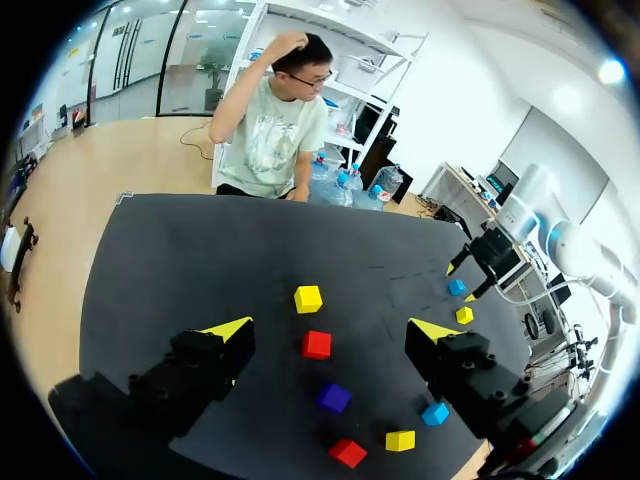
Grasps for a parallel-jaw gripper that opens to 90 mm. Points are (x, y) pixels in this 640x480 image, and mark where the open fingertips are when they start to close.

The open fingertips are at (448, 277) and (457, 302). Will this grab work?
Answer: Yes

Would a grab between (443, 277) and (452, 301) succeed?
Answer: No

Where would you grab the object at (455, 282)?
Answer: [[448, 280], [460, 298]]

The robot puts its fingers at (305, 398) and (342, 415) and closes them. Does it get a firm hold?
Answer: Yes

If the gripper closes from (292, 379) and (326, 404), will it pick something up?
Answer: No

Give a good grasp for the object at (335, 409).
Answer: [[311, 388], [345, 408]]

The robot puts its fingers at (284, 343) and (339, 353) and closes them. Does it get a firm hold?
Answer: Yes

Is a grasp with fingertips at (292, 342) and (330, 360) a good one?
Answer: Yes

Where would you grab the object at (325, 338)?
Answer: [[294, 344], [331, 350]]

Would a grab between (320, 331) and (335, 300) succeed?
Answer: No

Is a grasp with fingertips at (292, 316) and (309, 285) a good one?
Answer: Yes

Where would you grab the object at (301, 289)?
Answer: [[284, 304], [325, 304]]

